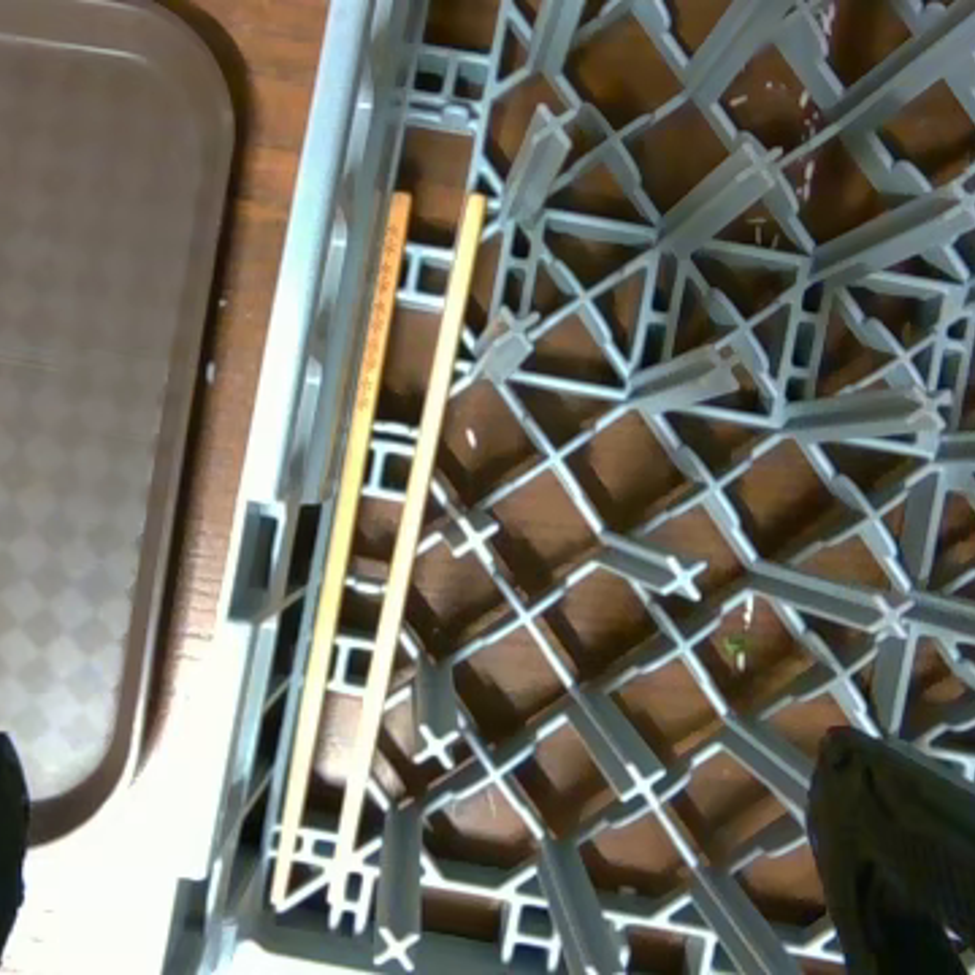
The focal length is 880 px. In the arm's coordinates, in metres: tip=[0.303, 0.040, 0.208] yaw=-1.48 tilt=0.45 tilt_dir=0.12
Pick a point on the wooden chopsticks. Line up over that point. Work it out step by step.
Wooden chopsticks: at (410, 515)
Spot straight below the gripper: (406, 602)
Offset right in the image ≈ 0.002 m
Offset up in the image ≈ 0.028 m
Image right, in the arm's axes = (cos(yaw), sin(yaw)) = (cos(-1.48), sin(-1.48)) = (0.091, -0.996)
Image up, in the arm's axes = (-sin(yaw), cos(yaw)) = (0.996, 0.091)
Move = offset right * image right + offset up * image up = 0.002 * (0.091, -0.996) + 0.028 * (0.996, 0.091) = (0.028, 0.001) m
Goal = tip + move = (0.303, 0.040) + (0.028, 0.001) = (0.331, 0.041) m
Distance to move = sqrt(0.028^2 + 0.001^2) = 0.028 m
Already lined up (within 0.02 m)? 0.028 >= 0.02, so no
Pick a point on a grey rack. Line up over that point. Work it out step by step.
Grey rack: at (813, 407)
Spot straight below the gripper: (406, 602)
Offset right in the image ≈ 0.127 m
Offset up in the image ≈ 0.064 m
Image right, in the arm's axes = (cos(yaw), sin(yaw)) = (cos(-1.48), sin(-1.48)) = (0.091, -0.996)
Image up, in the arm's axes = (-sin(yaw), cos(yaw)) = (0.996, 0.091)
Move = offset right * image right + offset up * image up = 0.127 * (0.091, -0.996) + 0.064 * (0.996, 0.091) = (0.075, -0.121) m
Goal = tip + move = (0.303, 0.040) + (0.075, -0.121) = (0.378, -0.081) m
Distance to move = sqrt(0.075^2 + (-0.121)^2) = 0.142 m
Already lined up (within 0.02 m)? 0.142 >= 0.02, so no
